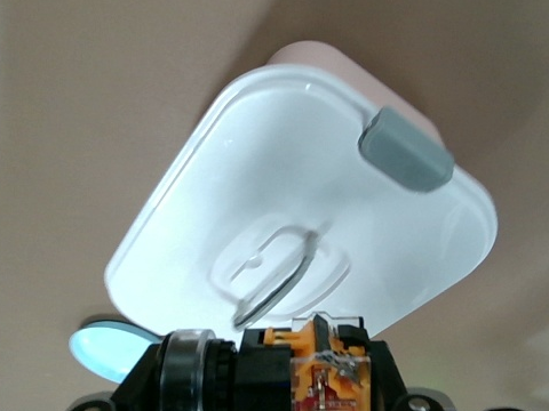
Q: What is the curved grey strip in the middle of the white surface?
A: It looks like a handle on the white lid.
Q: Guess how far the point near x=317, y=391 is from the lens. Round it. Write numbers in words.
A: Thirteen centimetres.
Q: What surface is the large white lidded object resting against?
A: A plain beige surface
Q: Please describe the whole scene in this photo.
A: A large white rounded-rectangular object with a grey clip and a grey handle sits against a plain beige surface, with a pale pink rounded part showing behind it. A small light blue round item is at the lower left. Black and orange parts of the gripper show along the bottom edge.
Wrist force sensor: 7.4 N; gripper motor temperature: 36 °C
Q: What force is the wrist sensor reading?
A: 7.4 N
